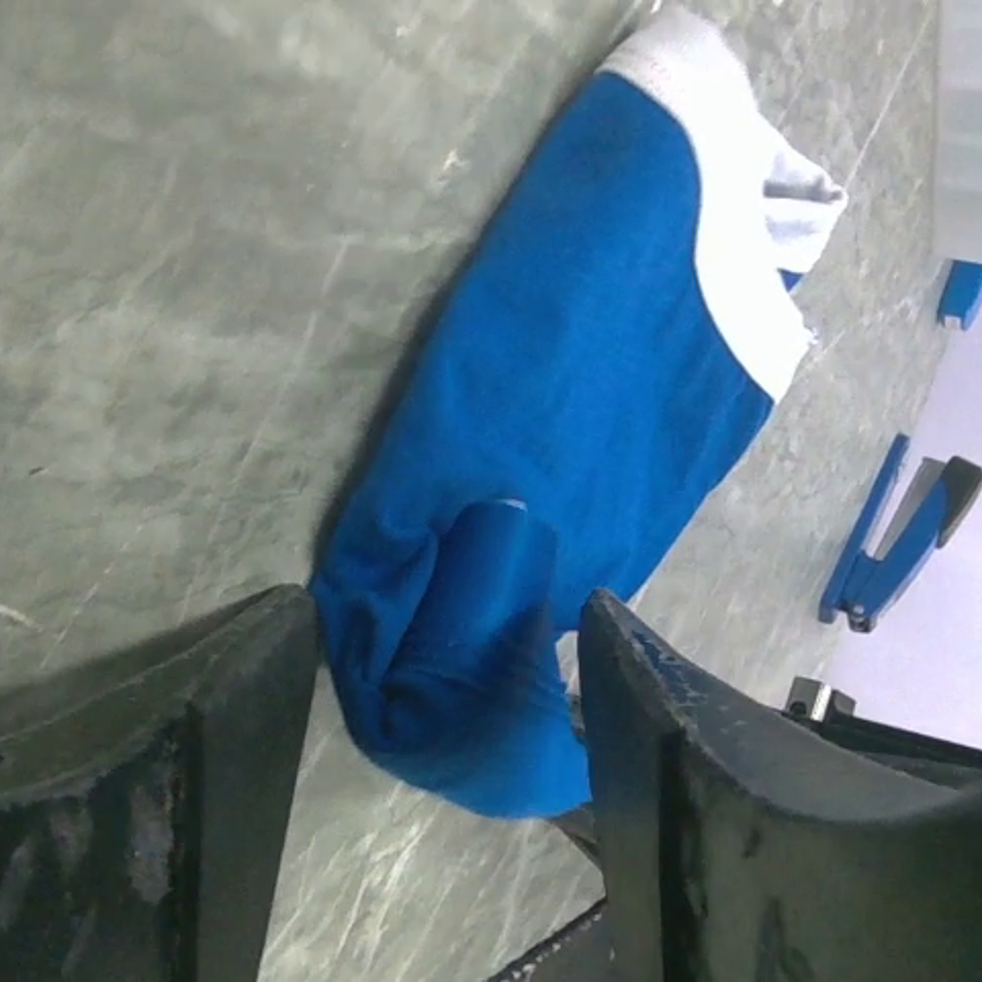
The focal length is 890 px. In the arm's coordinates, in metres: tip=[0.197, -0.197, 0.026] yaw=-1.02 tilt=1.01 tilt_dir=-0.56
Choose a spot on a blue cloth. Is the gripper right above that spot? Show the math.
Blue cloth: at (584, 410)
Spot straight below the gripper: (403, 584)
Gap right in the picture ≈ 0.040 m
Gap up in the picture ≈ 0.021 m
Picture right, in the arm's axes = (cos(yaw), sin(yaw)) = (cos(-1.02), sin(-1.02)) = (0.523, -0.852)
Picture up, in the arm's axes = (-sin(yaw), cos(yaw)) = (0.852, 0.523)
Move = gap right × picture right + gap up × picture up = 0.040 × (0.523, -0.852) + 0.021 × (0.852, 0.523) = (0.039, -0.023) m
Goal = tip + move = (0.197, -0.197) + (0.039, -0.023) = (0.236, -0.220) m
Length of the move = √(0.039² + (-0.023)²) = 0.045 m
Lined up (within 0.02 m)? 0.045 ≥ 0.02, so no
